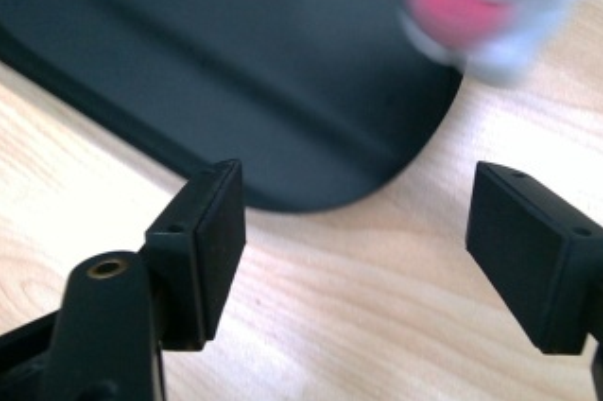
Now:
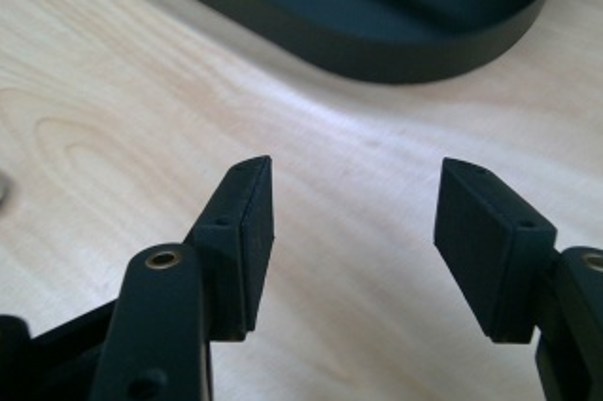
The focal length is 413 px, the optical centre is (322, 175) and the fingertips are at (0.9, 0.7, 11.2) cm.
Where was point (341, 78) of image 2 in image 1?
[251, 210]
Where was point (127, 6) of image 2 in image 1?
[51, 133]
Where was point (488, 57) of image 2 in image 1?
[387, 177]
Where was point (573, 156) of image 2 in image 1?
[453, 279]
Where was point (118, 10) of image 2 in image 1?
[43, 138]
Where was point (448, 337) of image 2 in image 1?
out of view
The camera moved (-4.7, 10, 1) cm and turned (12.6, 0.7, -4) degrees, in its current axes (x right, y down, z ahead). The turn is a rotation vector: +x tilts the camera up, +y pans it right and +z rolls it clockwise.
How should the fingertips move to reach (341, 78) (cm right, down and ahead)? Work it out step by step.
In image 1: (251, 210)
Lens distortion: small
Without the rotation = (251, 210) rotated by (-12.6, -0.7, 4) degrees = (237, 299)
Disparity in y = 299 - 78 = 221 px
Pixels from centre = 299 - 175 = 124 px
Depth = (focal length * move down - pixels from centre * move ahead) / disparity = (413 * 10 - 124 * 1) / 221 = (4130 - 124) / 221 = 4006 / 221 = 18.1 cm
Right of the camera = (x - centre x) * depth / focal length = (341 - 322) * 18.1 / 413 = 0.8 cm
Down from the camera = (y - centre y) * depth / focal length = (78 - 175) * 18.1 / 413 = -4.3 cm
Offset = (right, down, depth) - fingertips = (0.8, -4.3, 18.1) - (0.9, 0.7, 11.2) = (-0.1, -5.0, 6.9) cm
Between the fingers? no
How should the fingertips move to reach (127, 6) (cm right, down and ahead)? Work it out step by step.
In image 1: (51, 133)
Lens distortion: small
Without the rotation = (51, 133) rotated by (-12.6, -0.7, 4) degrees = (45, 205)
Disparity in y = 205 - 6 = 199 px
Pixels from centre = 205 - 175 = 30 px
Depth = (focal length * move down - pixels from centre * move ahead) / disparity = (413 * 10 - 30 * 1) / 199 = (4130 - 30) / 199 = 4100 / 199 = 20.6 cm
Right of the camera = (x - centre x) * depth / focal length = (127 - 322) * 20.6 / 413 = -9.7 cm
Down from the camera = (y - centre y) * depth / focal length = (6 - 175) * 20.6 / 413 = -8.4 cm
Offset = (right, down, depth) - fingertips = (-9.7, -8.4, 20.6) - (0.9, 0.7, 11.2) = (-10.6, -9.1, 9.4) cm
Between the fingers? no
